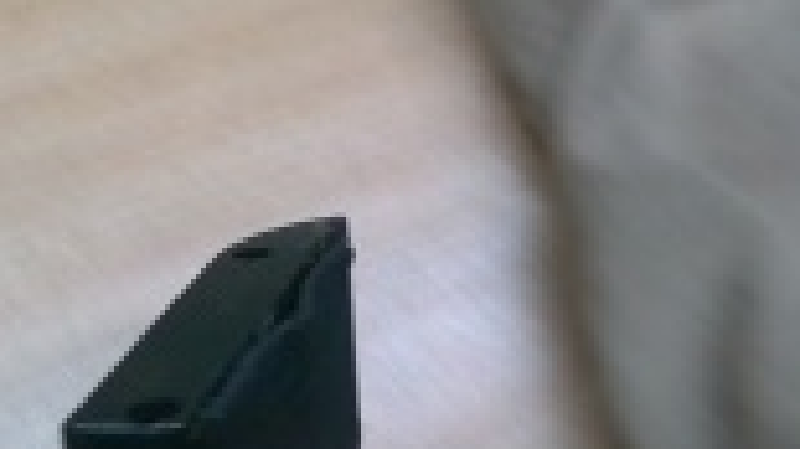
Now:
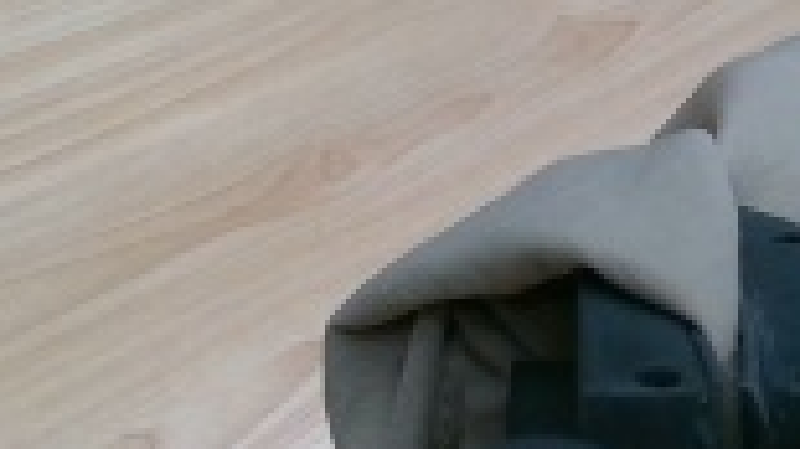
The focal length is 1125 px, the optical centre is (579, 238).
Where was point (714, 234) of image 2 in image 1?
moved
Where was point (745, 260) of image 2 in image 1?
on the gripper
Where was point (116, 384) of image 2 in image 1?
out of view
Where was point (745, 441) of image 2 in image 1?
on the gripper
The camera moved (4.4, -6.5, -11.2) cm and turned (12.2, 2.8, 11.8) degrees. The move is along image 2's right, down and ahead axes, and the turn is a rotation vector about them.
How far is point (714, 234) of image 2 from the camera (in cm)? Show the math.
Match in image 1: it moved, so can't triangulate
Depth by eye ~ 9.2 cm
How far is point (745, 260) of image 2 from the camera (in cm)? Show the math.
Match in image 1: it moves with the camera, so can't triangulate
Depth by eye ~ 9.4 cm
